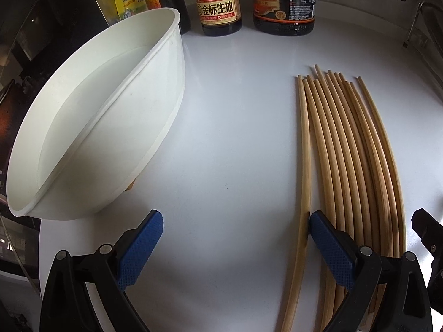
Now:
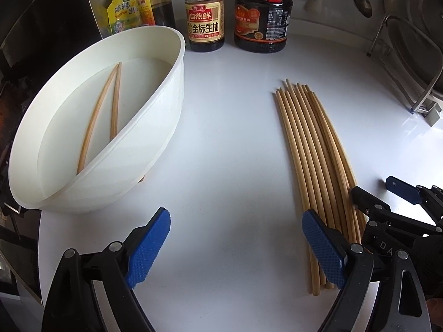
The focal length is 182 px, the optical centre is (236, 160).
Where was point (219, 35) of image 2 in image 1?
[234, 16]
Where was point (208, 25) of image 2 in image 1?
[220, 5]
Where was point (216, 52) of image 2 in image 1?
[232, 36]
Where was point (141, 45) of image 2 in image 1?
[145, 32]
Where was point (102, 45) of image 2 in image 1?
[104, 35]
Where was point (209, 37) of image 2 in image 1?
[222, 18]
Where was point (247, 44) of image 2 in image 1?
[268, 26]
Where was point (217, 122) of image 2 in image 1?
[225, 119]
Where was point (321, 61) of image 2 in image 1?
[355, 47]
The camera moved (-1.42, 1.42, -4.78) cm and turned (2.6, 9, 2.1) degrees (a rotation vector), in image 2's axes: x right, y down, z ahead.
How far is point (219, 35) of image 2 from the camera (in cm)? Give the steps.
In image 1: (234, 16)
Lens distortion: too large to triangulate
Depth by eye ≈ 26.3 cm
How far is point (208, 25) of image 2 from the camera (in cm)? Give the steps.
In image 1: (220, 5)
Lens distortion: too large to triangulate
Depth by eye ≈ 23.5 cm
